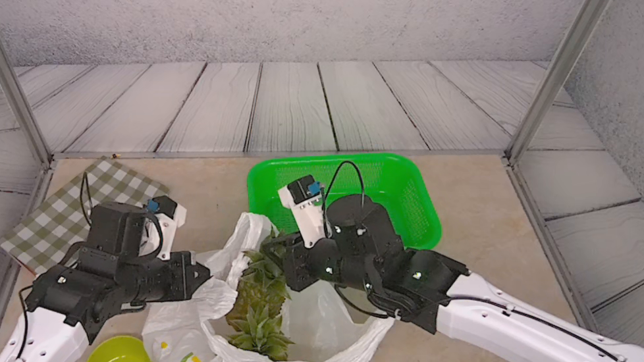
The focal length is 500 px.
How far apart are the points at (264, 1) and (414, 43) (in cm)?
33.2
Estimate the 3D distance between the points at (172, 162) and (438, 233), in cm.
64.0
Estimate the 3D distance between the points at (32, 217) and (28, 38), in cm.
38.2
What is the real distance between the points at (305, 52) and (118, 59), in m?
0.406
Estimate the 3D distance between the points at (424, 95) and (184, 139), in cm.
58.4
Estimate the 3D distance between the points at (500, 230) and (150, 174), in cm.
81.1
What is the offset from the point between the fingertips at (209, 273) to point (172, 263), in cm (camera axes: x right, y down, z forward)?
-4.2, -2.8, -9.0
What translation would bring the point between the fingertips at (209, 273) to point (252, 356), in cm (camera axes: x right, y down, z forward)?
6.7, 9.9, -8.4
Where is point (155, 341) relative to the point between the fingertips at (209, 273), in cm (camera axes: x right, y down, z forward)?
-8.9, 11.7, 3.9
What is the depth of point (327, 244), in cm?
65.7
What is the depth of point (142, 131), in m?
1.227
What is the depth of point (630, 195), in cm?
89.9
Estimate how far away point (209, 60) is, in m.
1.079
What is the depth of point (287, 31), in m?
1.030
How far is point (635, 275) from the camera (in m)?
0.888
